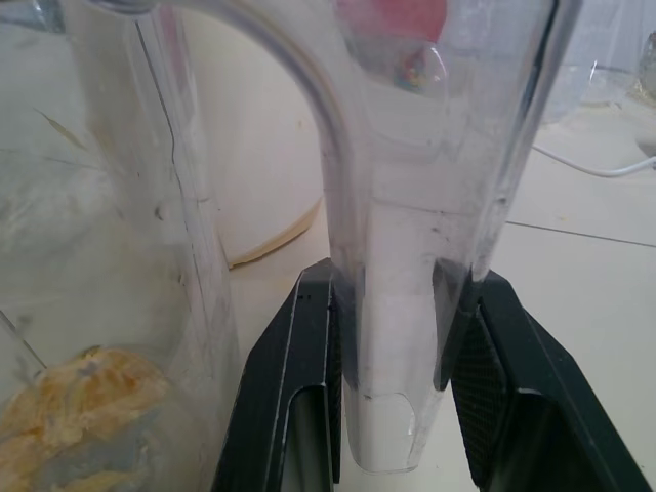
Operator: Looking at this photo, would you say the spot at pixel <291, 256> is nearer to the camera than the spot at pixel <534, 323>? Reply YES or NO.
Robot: NO
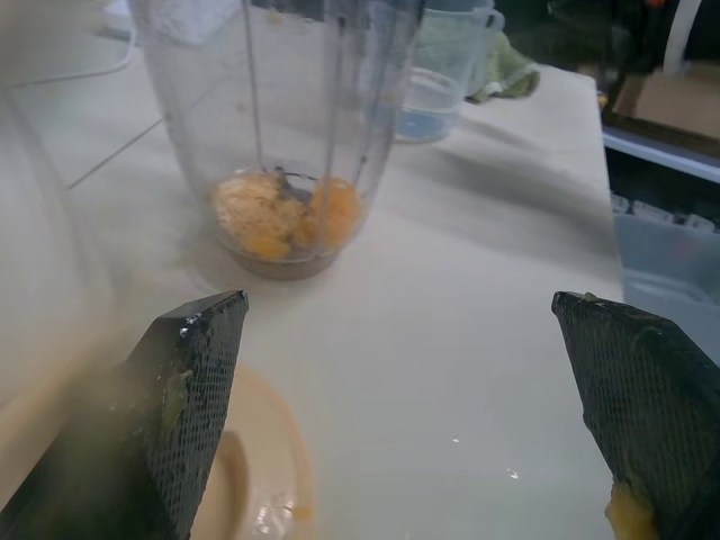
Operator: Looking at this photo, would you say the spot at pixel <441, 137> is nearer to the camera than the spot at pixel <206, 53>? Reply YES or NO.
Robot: NO
